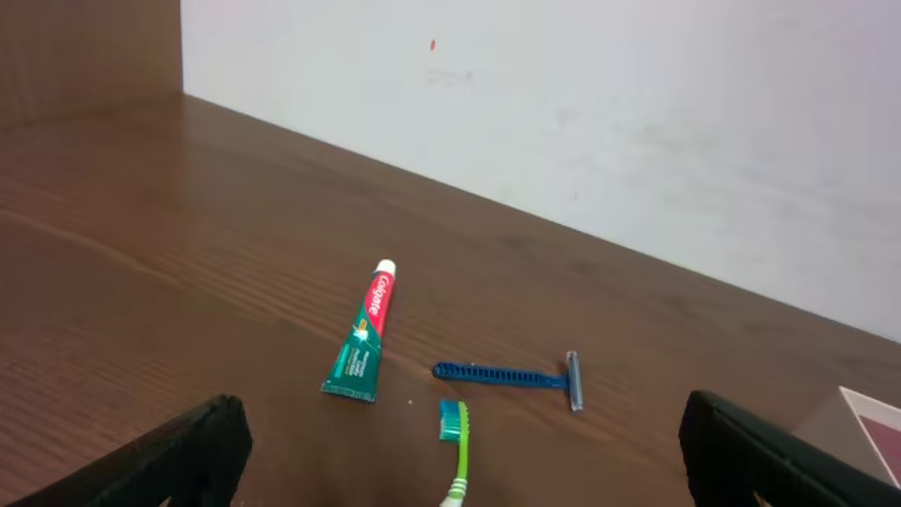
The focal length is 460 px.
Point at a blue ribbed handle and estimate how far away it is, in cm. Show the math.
Pixel: (458, 372)
Edges: (432, 369), (567, 382)
Span in pixels = sqrt((567 - 432)**2 + (382 - 369)**2) = 136 px
Physical span ~ 10.6 cm
Depth = focal length * physical span / span in pixels = 460 * 10.6 / 136 = 35.9 cm
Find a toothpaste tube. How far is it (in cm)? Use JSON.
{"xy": [352, 380], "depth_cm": 29.7}
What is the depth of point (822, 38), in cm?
46.0
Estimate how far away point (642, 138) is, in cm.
54.4
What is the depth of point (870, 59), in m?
0.459
